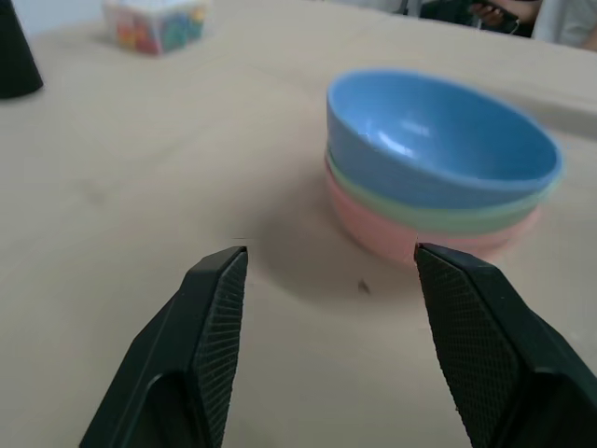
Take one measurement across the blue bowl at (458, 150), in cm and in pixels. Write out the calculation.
Real size ≈ 12.2 cm
Edge pixels: (327, 116), (557, 176)
Size in pixels = √((557 - 327)² + (176 - 116)²) = 238 px
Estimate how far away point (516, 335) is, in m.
0.061
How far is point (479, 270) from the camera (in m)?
0.075
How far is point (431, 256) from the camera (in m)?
0.093
